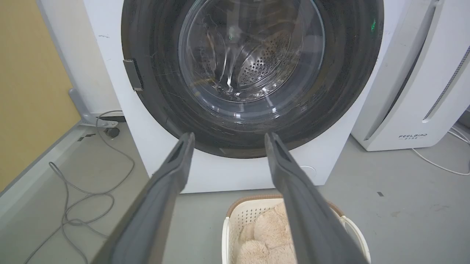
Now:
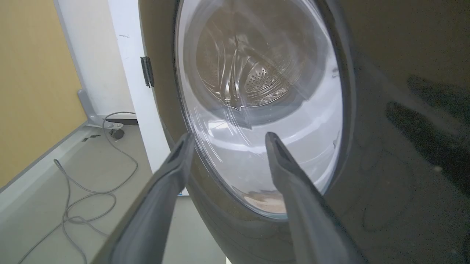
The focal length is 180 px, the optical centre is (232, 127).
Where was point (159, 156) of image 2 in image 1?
[153, 157]
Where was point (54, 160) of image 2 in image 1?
[49, 162]
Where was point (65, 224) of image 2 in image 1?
[65, 226]
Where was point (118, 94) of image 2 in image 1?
[110, 92]
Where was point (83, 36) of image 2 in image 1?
[69, 33]
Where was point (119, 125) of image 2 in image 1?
[114, 123]
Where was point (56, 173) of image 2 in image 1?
[52, 176]
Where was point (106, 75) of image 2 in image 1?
[96, 73]
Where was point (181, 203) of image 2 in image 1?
[181, 200]
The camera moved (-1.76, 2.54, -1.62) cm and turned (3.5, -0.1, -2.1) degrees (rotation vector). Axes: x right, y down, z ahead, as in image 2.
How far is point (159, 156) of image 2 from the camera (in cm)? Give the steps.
In image 1: (153, 157)
Lens distortion: small
With the camera's turn undone = (153, 157) rotated by (-3.5, 0.1, 2.1) degrees = (151, 165)
Parallax in y = 165 − 156 = 9 px, too small to triangulate
Estimated depth ≈ 54.0 cm
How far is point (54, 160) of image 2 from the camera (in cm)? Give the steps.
In image 1: (49, 162)
Lens distortion: too large to triangulate
Estimated depth ≈ 80.1 cm
